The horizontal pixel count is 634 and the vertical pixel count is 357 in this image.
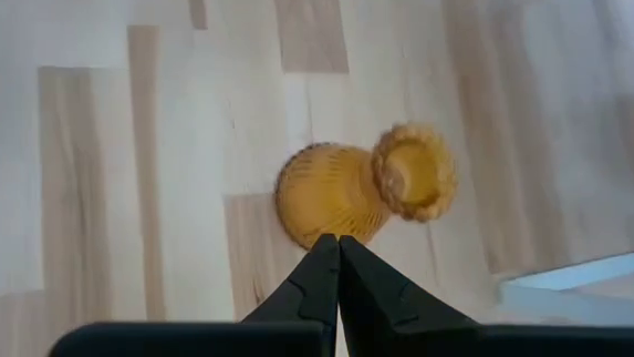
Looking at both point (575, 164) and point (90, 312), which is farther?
point (575, 164)

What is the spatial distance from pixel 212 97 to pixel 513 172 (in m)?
0.225

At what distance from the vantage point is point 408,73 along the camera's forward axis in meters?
0.259

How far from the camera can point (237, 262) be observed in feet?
0.639

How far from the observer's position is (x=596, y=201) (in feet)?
0.995

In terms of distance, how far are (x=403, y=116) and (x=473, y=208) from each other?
0.082 meters

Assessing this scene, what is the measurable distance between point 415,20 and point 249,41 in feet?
0.420

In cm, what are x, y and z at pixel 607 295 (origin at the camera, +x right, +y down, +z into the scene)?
(23.0, 9.3, 28.9)

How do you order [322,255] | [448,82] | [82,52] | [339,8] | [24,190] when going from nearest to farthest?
[322,255] < [24,190] < [82,52] < [339,8] < [448,82]

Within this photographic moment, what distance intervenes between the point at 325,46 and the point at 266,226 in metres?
0.125

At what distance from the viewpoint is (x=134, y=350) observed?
0.108 ft

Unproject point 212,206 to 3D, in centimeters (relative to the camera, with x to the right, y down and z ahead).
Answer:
(-5.7, 1.6, 19.5)

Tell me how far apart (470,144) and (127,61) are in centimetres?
23.1

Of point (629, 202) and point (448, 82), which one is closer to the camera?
point (448, 82)

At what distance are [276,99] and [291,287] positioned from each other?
0.548 ft

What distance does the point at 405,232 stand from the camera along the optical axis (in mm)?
234

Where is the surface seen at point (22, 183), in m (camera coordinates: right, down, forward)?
(-0.142, 0.002, 0.167)

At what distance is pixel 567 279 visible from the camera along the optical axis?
10.87 inches

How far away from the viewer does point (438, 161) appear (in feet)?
0.497

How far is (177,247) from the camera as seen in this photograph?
7.30 inches

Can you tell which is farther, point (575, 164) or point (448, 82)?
point (575, 164)

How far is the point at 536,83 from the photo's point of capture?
303 mm

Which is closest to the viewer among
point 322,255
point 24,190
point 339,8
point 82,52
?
point 322,255
